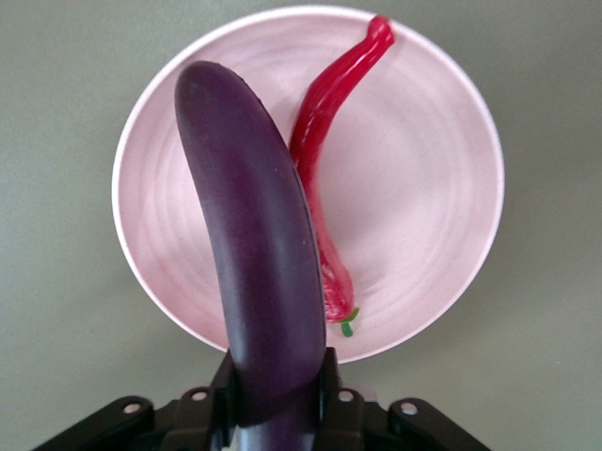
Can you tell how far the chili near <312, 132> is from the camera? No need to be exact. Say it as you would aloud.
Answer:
Eighteen centimetres
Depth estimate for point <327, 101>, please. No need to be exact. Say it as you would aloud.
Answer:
Seventeen centimetres
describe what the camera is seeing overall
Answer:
A dark purple eggplant is between the black gripper jaws, over a round pale pink plate. A red chili with a bit of green at its stem lies on the plate. The surface underneath is plain grey-green.
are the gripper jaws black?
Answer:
yes, they're black
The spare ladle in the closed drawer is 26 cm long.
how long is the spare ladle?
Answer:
26 cm
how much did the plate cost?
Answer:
can't tell from the photo
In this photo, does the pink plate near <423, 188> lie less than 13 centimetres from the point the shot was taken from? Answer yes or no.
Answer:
No
